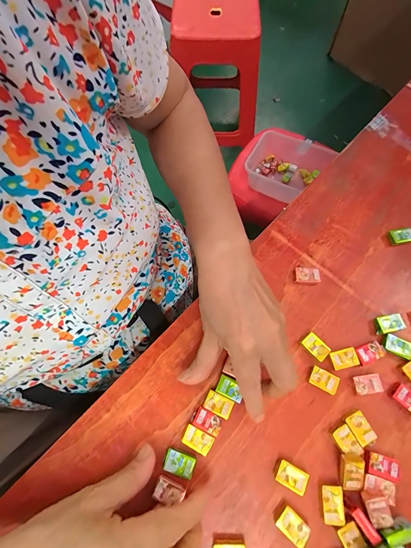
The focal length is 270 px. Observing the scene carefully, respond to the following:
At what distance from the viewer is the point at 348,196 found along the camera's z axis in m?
0.337

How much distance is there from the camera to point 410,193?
339 mm

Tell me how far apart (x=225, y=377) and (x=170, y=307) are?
13.0cm

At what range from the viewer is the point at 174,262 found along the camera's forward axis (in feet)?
1.188

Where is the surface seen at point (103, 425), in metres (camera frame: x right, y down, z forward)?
(-0.095, 0.142, 0.253)

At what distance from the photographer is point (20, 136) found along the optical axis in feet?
0.470

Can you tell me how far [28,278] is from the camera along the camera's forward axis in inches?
7.31

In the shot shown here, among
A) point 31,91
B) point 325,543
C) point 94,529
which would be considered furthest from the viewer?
point 325,543

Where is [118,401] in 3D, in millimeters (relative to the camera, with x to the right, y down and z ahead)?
(-83, 122, 260)

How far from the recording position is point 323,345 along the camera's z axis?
0.267 m

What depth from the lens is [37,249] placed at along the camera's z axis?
17.3 cm

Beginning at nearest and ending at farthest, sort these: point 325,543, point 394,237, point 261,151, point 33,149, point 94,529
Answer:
point 33,149 → point 94,529 → point 325,543 → point 394,237 → point 261,151

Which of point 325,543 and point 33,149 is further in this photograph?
point 325,543

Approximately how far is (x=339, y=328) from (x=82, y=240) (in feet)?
0.834

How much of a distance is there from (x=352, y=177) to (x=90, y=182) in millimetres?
322

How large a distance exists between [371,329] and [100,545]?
0.281 meters

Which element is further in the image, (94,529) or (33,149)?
(94,529)

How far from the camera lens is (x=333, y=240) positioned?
31.8cm

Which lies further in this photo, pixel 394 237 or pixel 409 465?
pixel 394 237

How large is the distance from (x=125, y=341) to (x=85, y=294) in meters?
0.114

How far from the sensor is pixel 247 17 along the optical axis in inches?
33.18

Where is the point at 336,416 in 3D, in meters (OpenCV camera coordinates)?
(0.121, 0.132, 0.252)

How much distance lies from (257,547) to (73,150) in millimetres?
319
